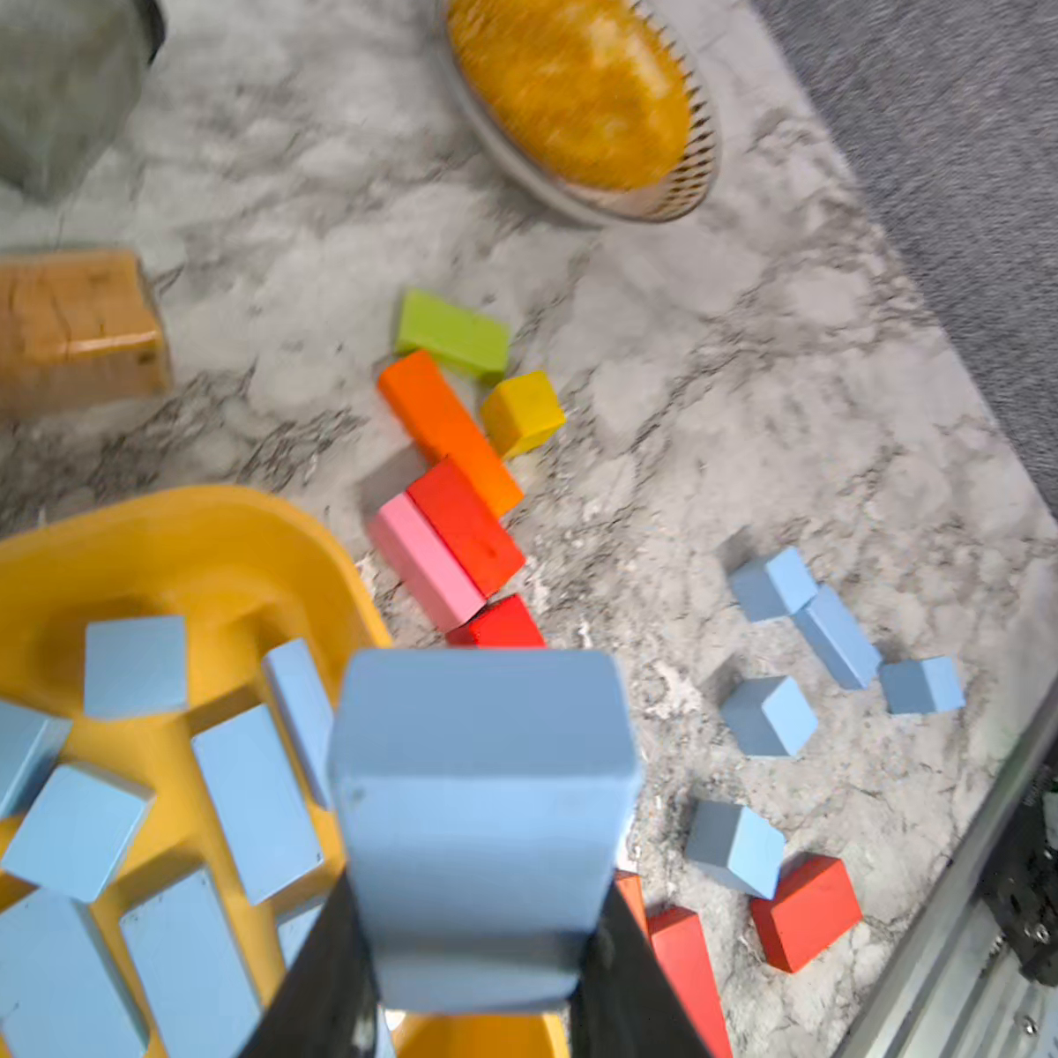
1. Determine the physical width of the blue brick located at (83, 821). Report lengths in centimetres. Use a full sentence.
The span of the blue brick located at (83, 821) from edge to edge is 3.1 cm.
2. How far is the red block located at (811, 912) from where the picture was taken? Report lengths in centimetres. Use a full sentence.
The distance between the lens and the red block located at (811, 912) is 29.8 cm.
